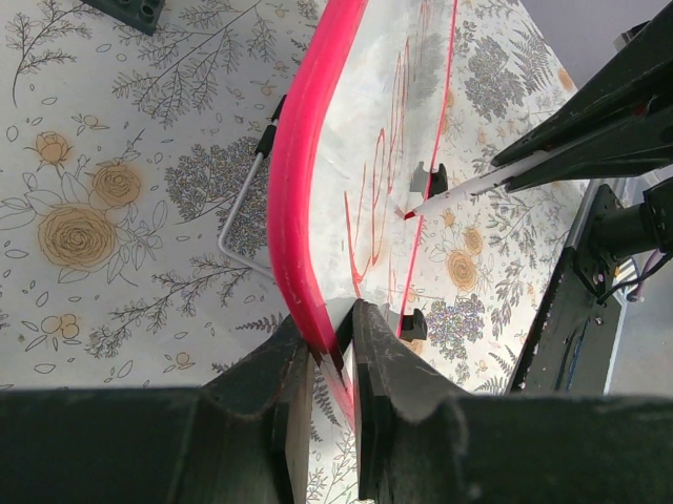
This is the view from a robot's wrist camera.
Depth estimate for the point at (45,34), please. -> About 28 cm from the camera.
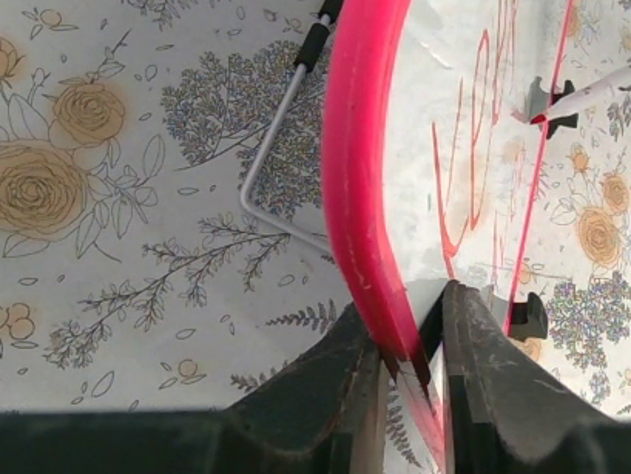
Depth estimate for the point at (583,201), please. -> About 42 cm from the camera.
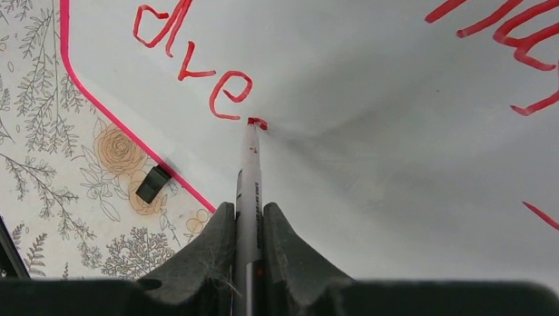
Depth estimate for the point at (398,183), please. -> About 17 cm from the camera.
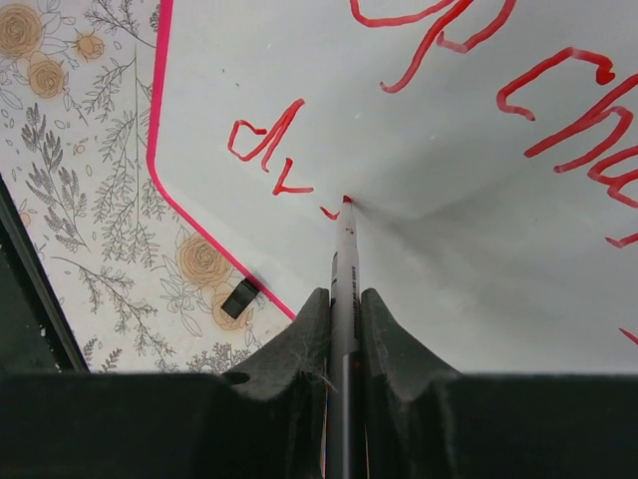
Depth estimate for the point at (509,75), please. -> About 12 cm from the camera.
